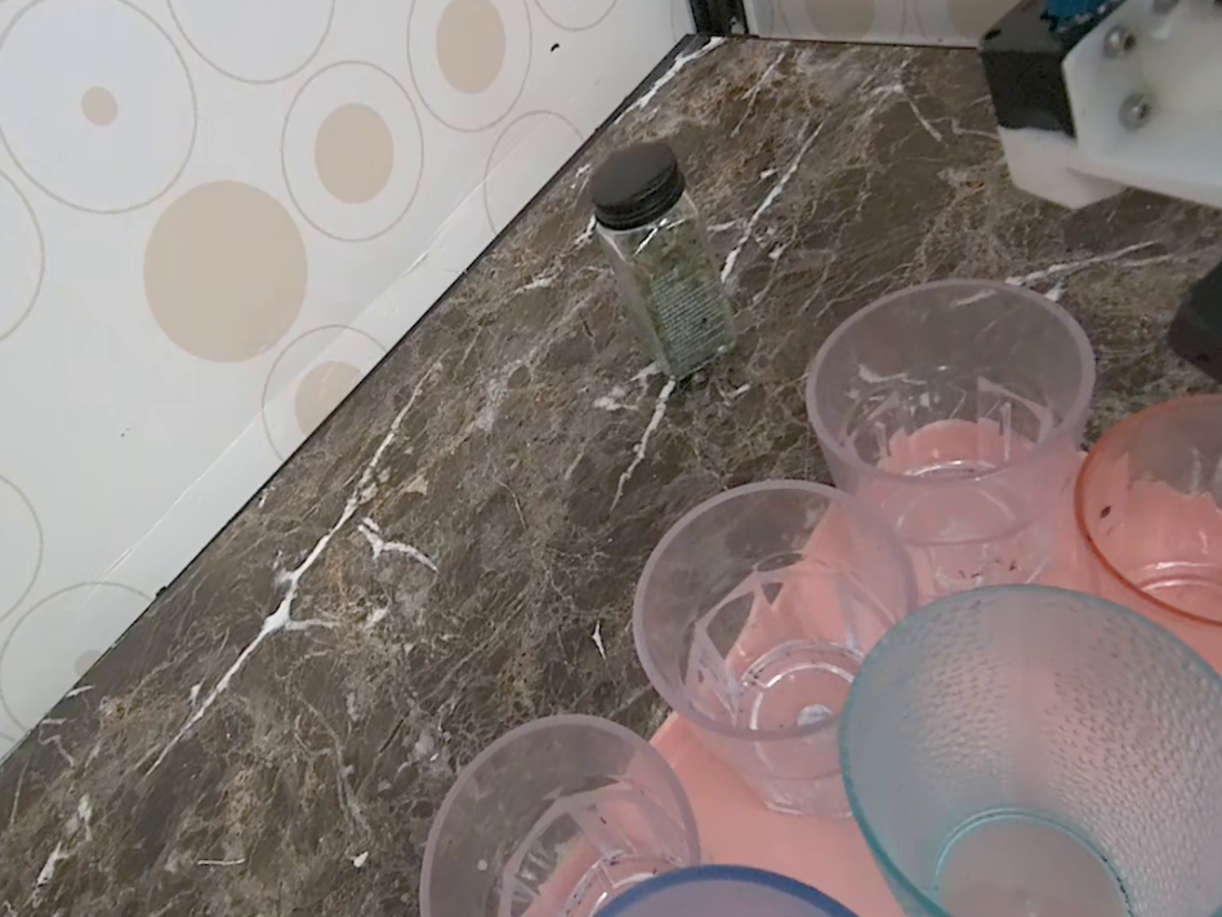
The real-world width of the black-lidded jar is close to 5 cm.
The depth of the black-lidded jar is 40 cm.
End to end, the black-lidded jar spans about 11 cm.
